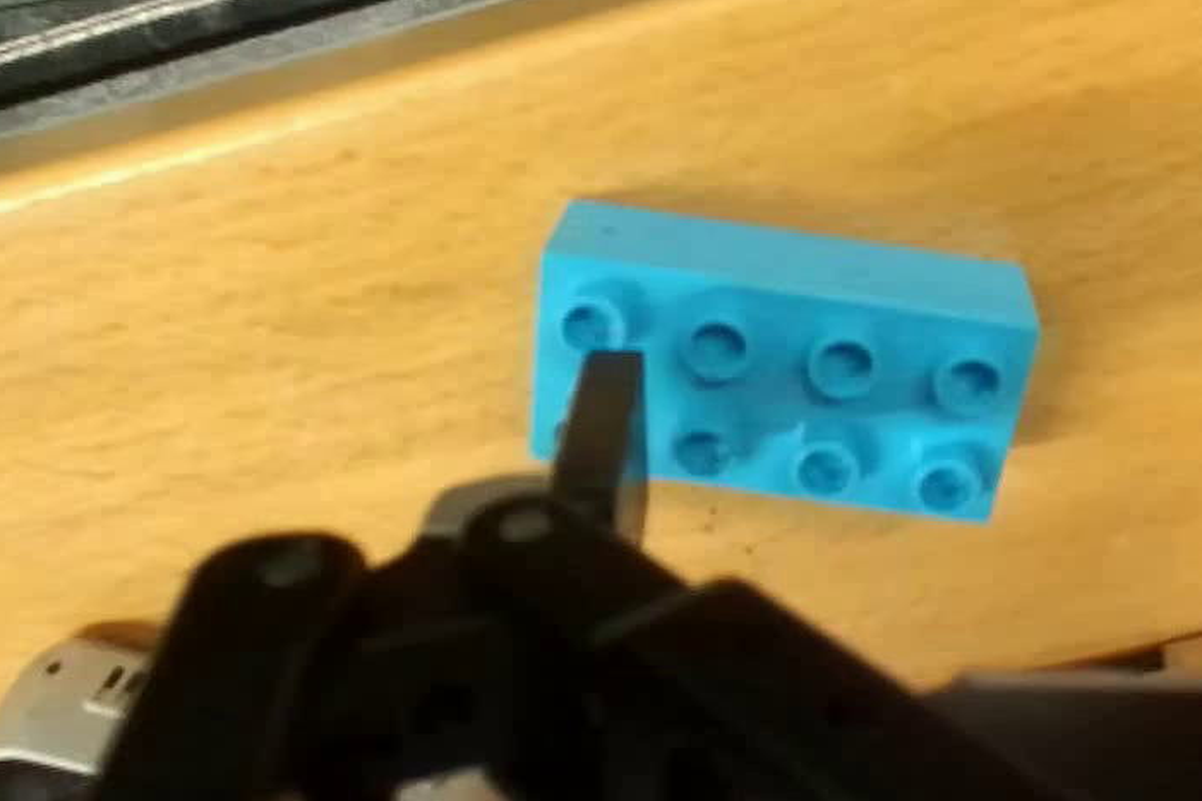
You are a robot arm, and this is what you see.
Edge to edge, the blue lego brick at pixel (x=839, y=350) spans 4 cm.
